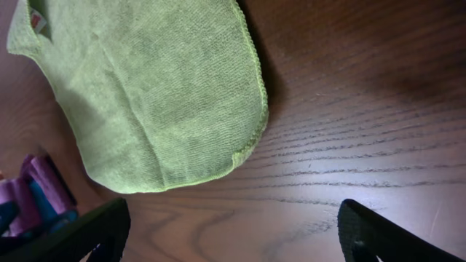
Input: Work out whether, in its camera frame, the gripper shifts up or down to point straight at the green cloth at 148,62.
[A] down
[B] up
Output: B
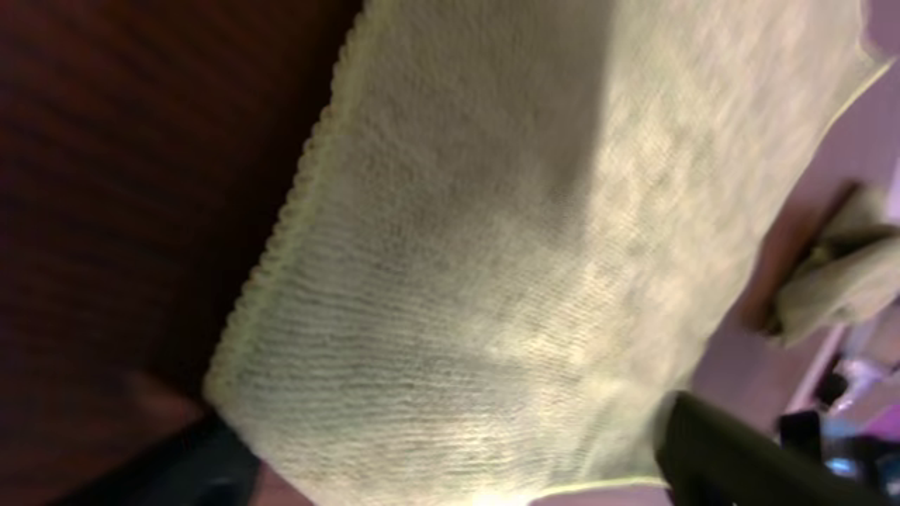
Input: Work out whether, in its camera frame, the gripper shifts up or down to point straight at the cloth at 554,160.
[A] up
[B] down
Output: A
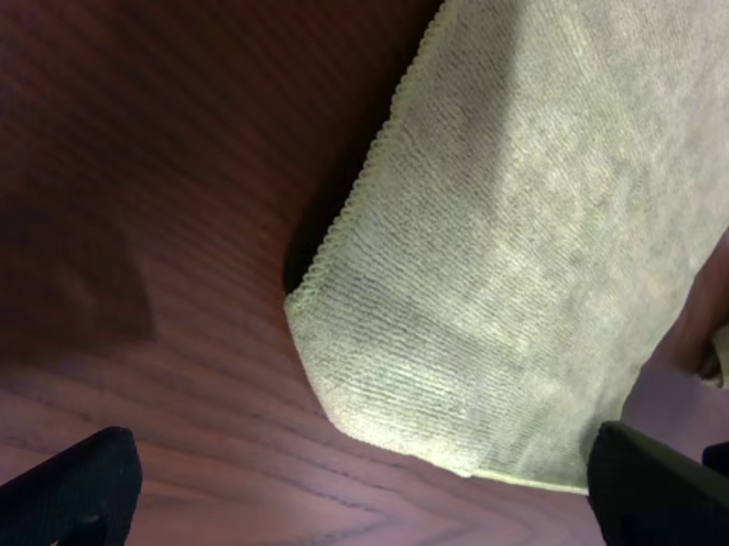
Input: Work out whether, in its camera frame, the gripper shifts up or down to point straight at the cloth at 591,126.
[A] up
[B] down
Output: A
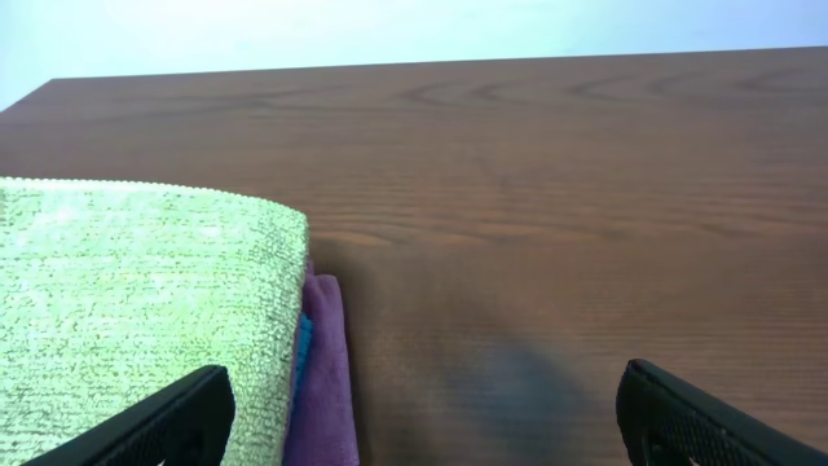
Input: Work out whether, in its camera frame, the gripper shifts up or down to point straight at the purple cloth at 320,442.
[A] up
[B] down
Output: B
